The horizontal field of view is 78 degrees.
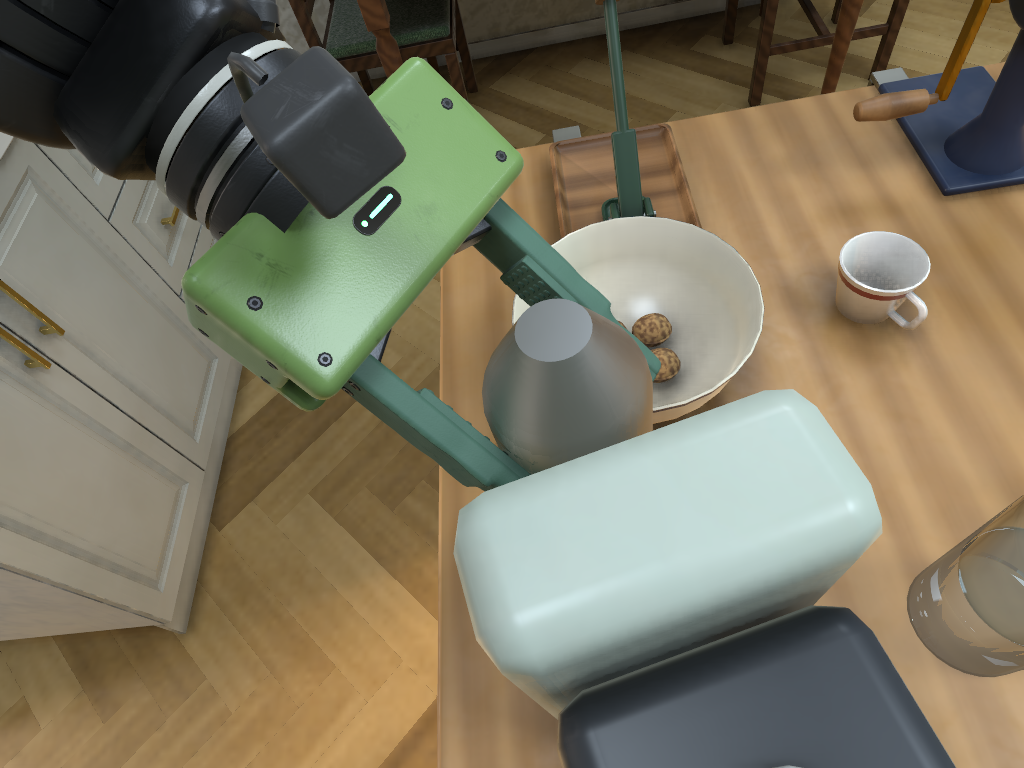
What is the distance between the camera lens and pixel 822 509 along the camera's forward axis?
13.4 cm

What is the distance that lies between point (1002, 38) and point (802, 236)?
224.8cm

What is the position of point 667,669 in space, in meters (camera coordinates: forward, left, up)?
(0.148, -0.036, -0.066)

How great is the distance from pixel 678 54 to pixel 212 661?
249.6 centimetres

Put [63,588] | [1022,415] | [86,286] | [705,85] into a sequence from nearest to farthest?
[1022,415], [63,588], [86,286], [705,85]

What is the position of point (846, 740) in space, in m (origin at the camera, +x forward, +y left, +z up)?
(0.132, -0.070, -0.074)

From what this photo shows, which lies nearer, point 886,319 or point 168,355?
point 886,319

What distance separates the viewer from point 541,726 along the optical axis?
1.561 feet

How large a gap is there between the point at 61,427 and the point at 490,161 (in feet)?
4.314

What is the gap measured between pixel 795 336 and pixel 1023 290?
21.4cm

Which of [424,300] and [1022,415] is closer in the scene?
[1022,415]

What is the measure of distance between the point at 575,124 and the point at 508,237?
2.255m

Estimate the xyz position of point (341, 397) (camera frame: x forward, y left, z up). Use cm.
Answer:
(181.9, 48.8, -3.9)

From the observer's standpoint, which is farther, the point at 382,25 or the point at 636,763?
the point at 382,25

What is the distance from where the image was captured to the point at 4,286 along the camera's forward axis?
3.572 ft

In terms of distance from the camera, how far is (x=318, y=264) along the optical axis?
0.616ft

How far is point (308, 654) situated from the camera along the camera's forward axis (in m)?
1.449

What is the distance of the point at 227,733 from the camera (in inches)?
54.62

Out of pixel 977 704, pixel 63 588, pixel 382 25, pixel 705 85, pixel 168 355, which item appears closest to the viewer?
pixel 977 704

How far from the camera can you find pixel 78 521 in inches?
47.94

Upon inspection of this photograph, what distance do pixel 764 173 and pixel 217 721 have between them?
152.2cm

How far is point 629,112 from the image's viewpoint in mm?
2279

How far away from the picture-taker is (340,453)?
5.642 feet
